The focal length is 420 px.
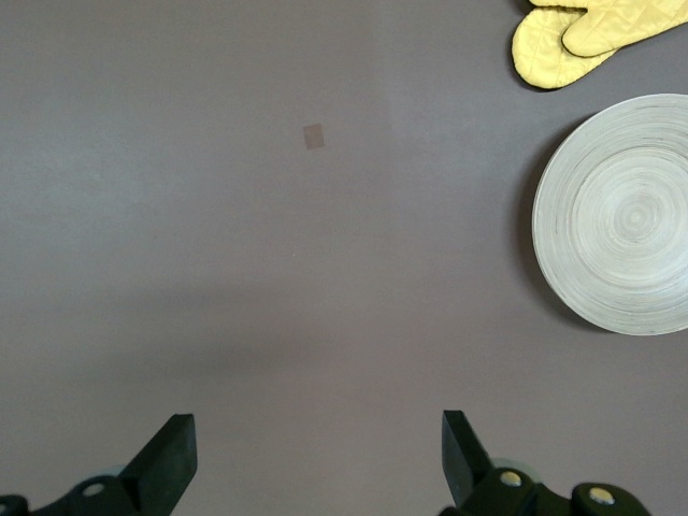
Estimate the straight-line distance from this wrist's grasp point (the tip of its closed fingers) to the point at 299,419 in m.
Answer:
0.46

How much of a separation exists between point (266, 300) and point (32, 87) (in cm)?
40.6

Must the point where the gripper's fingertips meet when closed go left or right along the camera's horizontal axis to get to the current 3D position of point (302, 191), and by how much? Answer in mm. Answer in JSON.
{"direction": "left", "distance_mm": 48}

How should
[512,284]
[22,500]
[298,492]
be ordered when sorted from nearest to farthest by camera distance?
[22,500] → [512,284] → [298,492]

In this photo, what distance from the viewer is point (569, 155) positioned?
51.3 centimetres

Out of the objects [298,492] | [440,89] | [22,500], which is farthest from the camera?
[298,492]

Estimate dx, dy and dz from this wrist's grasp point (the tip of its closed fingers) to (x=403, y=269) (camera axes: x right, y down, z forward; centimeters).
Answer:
(8.6, -5.3, 39.8)

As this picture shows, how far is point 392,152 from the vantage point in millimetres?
541

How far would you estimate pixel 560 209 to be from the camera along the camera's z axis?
52.9 centimetres

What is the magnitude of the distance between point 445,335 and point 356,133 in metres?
0.30

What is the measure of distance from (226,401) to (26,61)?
51.6cm

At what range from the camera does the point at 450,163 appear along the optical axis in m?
0.54

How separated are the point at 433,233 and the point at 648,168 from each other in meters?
0.28

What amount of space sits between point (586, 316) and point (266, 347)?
430 mm

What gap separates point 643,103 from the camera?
50.2cm

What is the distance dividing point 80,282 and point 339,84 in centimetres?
43.9

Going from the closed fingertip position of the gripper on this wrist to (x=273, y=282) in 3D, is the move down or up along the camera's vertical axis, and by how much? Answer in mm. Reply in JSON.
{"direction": "up", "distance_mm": 36}

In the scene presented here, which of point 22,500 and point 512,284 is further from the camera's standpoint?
point 512,284

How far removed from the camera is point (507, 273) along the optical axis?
0.56 meters

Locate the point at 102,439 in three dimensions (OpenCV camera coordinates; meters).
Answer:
(-0.355, 0.256, 0.599)

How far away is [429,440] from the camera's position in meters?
0.60

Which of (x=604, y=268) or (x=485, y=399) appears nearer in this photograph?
(x=604, y=268)

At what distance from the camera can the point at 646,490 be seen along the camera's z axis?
0.60 m

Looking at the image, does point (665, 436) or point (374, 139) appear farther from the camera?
point (665, 436)

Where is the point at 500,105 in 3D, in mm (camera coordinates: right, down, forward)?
(197, -202, 533)

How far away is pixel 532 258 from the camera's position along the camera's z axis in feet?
1.84

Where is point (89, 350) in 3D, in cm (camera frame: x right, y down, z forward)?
(-36.2, 12.4, 58.1)
